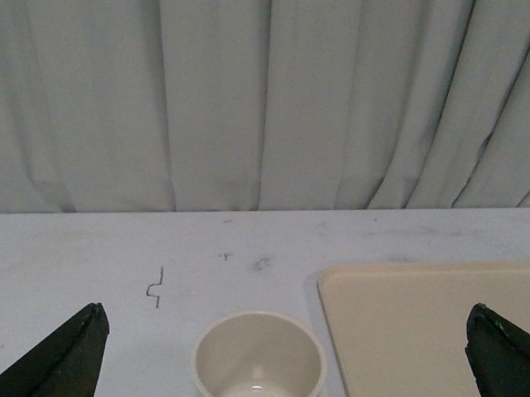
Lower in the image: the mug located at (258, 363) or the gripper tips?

the mug located at (258, 363)

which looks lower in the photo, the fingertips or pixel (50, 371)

pixel (50, 371)

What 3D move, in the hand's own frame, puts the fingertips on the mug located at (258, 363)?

right 0.9 cm, down 22.9 cm, forward 18.5 cm

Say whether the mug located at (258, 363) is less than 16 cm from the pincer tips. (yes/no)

no

